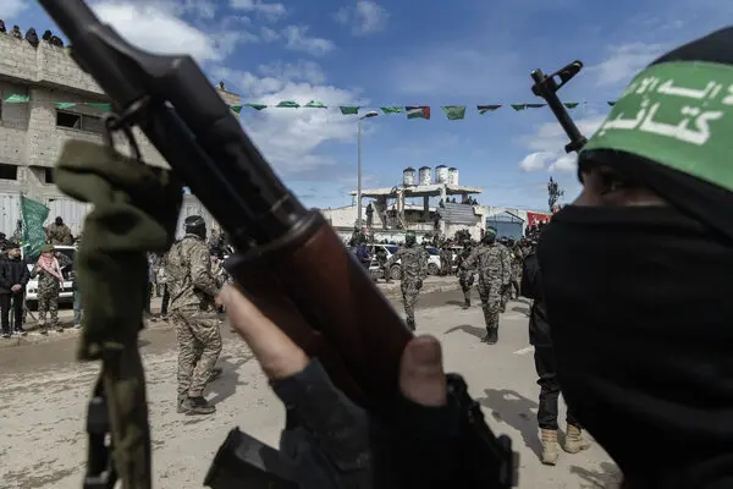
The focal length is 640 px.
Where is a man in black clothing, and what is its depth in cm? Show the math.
Location: (546, 369)
Endpoints: (529, 254), (556, 460)
Span in the image = sqrt((556 - 529)**2 + (460 - 254)**2) = 208 px
True span ~ 150.6 cm
Distance from the camera = focal length * true span / span in the image = 640 * 150.6 / 208 = 463.4 cm
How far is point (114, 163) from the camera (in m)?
1.965
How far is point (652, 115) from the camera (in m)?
1.879
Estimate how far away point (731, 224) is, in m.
1.774
